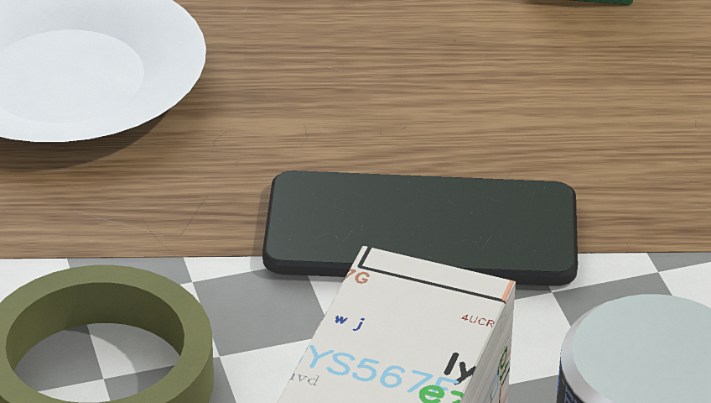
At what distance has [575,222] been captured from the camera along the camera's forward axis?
108.0 centimetres

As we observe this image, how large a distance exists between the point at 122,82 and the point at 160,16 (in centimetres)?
4.9

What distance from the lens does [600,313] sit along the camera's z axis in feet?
2.877

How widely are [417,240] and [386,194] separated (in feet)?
0.120

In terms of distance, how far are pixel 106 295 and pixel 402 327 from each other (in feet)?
0.594

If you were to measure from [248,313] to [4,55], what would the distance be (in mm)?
232

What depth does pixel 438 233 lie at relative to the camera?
3.514 ft

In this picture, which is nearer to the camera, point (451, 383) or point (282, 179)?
point (451, 383)

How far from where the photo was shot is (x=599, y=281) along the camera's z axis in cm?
105.9

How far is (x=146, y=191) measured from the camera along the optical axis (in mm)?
1107

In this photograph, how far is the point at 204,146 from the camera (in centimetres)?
113.5

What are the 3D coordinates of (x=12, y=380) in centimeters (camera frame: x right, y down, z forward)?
(-14.3, 7.5, 97.1)

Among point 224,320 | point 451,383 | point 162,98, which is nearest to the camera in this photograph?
point 451,383

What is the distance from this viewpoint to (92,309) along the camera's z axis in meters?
1.029

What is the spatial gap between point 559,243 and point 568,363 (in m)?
0.213

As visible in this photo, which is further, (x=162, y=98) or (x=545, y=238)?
(x=162, y=98)

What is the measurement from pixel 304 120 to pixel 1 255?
173 millimetres

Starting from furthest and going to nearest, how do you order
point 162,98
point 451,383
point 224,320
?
point 162,98 → point 224,320 → point 451,383

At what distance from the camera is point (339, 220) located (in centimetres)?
107.8

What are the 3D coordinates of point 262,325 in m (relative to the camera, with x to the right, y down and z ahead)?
(-0.042, 0.055, 1.035)

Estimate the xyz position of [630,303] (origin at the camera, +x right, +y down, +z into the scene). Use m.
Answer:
(0.105, 0.039, 0.881)

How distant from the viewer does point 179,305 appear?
1008mm

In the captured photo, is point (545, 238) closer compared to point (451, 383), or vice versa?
point (451, 383)
